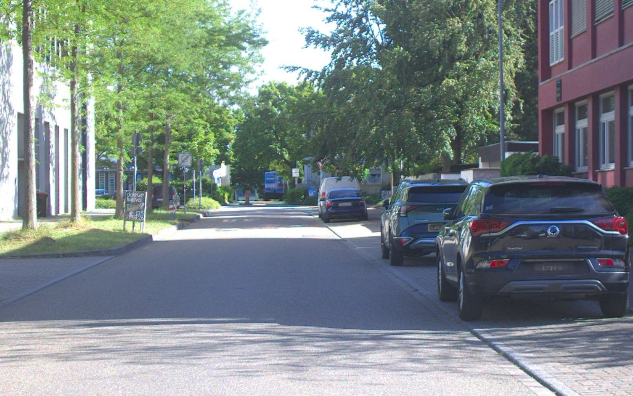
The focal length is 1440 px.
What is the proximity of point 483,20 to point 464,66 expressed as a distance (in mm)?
2333

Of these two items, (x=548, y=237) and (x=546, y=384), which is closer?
(x=546, y=384)

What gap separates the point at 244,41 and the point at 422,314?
48.4m

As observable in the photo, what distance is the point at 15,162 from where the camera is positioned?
53.9 metres

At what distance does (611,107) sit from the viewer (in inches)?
1454

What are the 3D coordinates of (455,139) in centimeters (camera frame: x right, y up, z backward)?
(533, 223, -5531)

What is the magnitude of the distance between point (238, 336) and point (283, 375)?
3188 millimetres

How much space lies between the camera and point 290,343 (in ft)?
45.6

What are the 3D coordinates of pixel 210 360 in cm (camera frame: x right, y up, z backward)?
(-93, -141, -1258)

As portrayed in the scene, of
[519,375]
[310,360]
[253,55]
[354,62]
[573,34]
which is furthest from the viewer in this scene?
[253,55]

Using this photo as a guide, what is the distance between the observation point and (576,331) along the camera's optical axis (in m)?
15.0

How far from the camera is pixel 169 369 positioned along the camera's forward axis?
12073mm

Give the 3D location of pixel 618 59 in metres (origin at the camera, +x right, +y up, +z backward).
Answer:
(7.21, 3.26, -34.49)

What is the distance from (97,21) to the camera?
118ft

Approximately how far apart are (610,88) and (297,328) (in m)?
21.7

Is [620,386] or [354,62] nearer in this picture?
[620,386]

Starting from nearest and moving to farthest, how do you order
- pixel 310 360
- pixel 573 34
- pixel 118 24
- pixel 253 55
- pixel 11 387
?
1. pixel 11 387
2. pixel 310 360
3. pixel 118 24
4. pixel 573 34
5. pixel 253 55

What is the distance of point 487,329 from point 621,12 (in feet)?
71.0

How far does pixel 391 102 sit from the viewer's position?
2173 inches

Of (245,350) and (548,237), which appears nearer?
(245,350)

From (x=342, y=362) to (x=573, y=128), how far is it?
30.4 meters

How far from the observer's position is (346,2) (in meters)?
58.7

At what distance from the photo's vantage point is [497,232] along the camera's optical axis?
15.6 m
